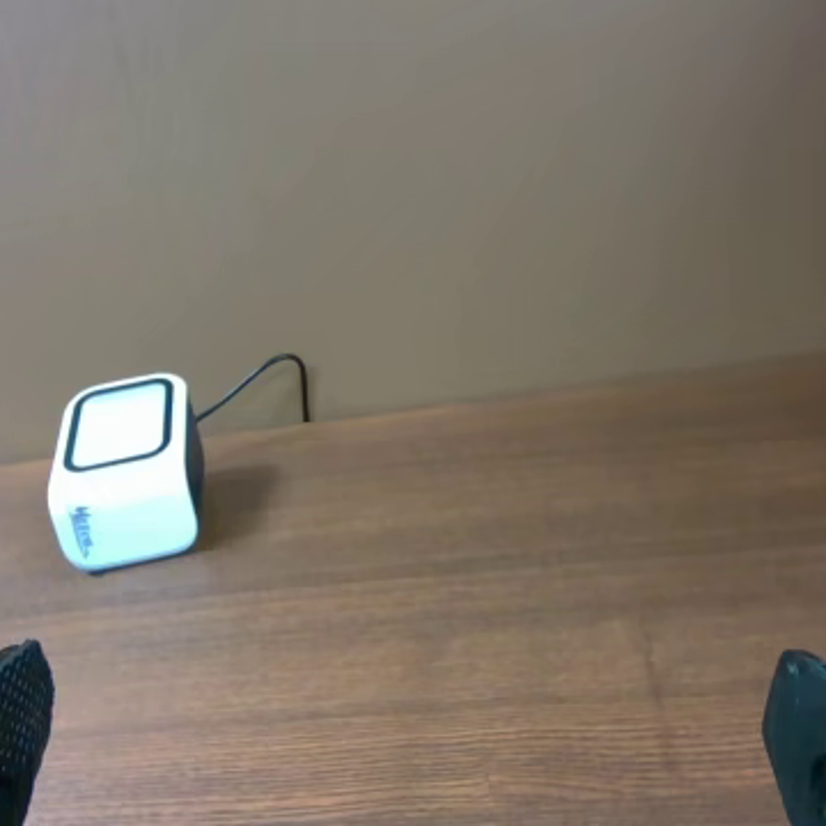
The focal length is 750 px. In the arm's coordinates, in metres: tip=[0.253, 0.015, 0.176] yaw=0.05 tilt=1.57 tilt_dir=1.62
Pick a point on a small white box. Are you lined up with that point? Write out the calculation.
Small white box: at (127, 457)
Where the gripper would land, going straight down: below the picture
Offset right in the picture ~ -0.211 m
Offset up in the picture ~ 0.355 m
Picture right, in the arm's axes = (cos(yaw), sin(yaw)) = (cos(0.05), sin(0.05)) = (0.999, 0.050)
Picture up, in the arm's axes = (-sin(yaw), cos(yaw)) = (-0.050, 0.999)
Move = offset right * picture right + offset up * picture up = -0.211 * (0.999, 0.050) + 0.355 * (-0.050, 0.999) = (-0.229, 0.344) m
Goal = tip + move = (0.253, 0.015) + (-0.229, 0.344) = (0.024, 0.359) m
Distance to move = sqrt((-0.229)**2 + 0.344**2) = 0.413 m
Lined up (within 0.02 m)? 0.413 >= 0.02, so no
